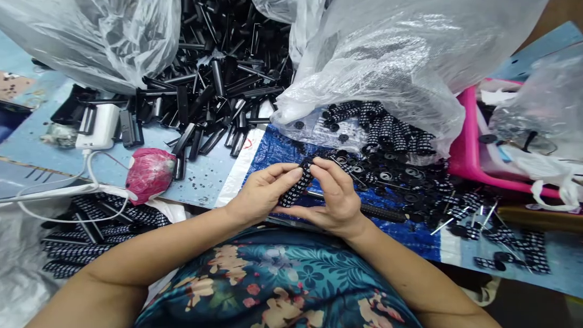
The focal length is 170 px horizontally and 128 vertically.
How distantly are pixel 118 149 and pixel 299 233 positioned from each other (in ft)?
1.550

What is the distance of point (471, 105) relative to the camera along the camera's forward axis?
391 mm

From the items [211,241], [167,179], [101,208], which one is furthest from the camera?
[101,208]

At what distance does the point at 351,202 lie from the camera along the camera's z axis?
0.743 feet

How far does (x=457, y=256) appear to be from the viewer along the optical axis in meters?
0.371

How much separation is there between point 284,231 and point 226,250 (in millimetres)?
119

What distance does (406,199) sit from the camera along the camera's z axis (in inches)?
15.33

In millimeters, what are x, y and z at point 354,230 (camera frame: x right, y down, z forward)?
(86, 124, 252)

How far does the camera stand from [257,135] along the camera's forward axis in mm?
373

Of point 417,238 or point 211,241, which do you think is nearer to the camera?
point 211,241

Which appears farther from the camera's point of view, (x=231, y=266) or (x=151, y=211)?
(x=151, y=211)

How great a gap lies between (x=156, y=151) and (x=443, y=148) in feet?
1.800

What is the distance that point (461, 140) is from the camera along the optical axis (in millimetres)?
382

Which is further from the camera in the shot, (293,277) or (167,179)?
(167,179)

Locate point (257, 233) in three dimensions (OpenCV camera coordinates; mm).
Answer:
(-68, 175, 317)

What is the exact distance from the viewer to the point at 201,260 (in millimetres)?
229

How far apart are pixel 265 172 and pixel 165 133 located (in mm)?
316

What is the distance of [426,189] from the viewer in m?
0.392

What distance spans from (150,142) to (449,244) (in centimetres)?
69.4

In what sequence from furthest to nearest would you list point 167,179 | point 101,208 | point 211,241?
1. point 101,208
2. point 167,179
3. point 211,241

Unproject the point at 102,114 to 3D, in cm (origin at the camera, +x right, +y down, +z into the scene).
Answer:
(-44.3, -15.2, 32.9)

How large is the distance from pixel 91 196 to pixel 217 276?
1.354ft

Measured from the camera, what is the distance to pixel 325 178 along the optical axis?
207 millimetres
